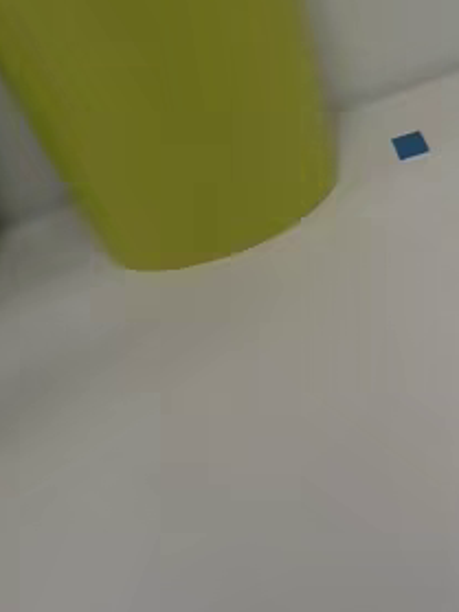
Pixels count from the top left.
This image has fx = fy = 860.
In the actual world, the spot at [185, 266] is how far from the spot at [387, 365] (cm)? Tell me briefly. Going straight from the spot at [185, 266] to the spot at [387, 365] covers 17.3 centimetres.
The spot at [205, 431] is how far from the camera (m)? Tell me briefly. The spot at [205, 431] is at a depth of 0.355 metres.
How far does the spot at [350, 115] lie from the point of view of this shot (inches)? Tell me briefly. Seen from the camera, the spot at [350, 115] lies at a depth of 24.0 inches.
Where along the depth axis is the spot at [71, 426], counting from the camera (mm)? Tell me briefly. The distance between the lens and the spot at [71, 426] is 394 millimetres.
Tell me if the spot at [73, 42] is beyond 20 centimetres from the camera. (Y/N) Y
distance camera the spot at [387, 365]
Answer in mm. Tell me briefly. The z-distance from the camera to the spot at [387, 365] is 350 millimetres.
